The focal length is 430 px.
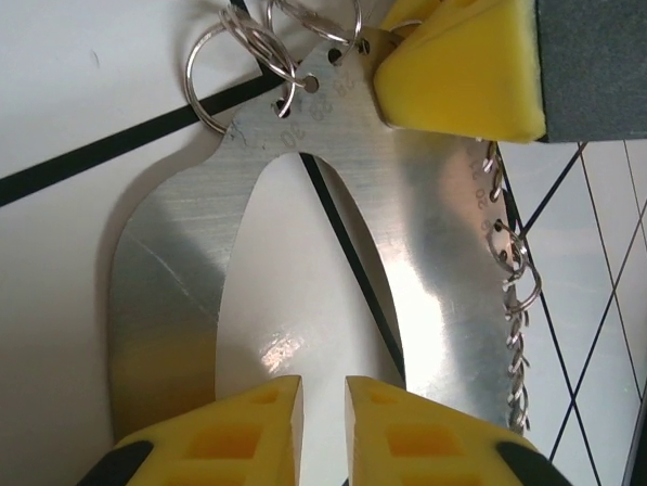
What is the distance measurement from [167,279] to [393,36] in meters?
0.090

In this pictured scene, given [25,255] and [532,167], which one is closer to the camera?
[25,255]

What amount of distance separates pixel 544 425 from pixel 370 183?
0.158 metres

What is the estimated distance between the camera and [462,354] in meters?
0.140

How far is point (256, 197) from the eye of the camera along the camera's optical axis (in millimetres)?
99

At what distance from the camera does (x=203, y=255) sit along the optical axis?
3.44 inches

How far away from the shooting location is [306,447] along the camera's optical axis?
10.4 centimetres

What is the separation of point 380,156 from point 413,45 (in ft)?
0.099

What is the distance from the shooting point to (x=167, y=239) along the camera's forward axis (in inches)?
3.27

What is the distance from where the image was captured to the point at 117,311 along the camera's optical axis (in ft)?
0.253

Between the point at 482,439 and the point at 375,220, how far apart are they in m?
0.066

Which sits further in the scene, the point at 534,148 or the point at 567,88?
the point at 534,148

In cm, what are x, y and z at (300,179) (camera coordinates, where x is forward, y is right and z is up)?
(10.8, -0.6, 1.6)

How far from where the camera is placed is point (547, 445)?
0.201 meters

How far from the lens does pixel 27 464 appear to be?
6.7 centimetres

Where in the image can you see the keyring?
(518,251)

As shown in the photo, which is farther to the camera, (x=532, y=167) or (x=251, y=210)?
(x=532, y=167)

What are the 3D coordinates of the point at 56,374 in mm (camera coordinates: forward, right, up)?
(71, -45, -22)
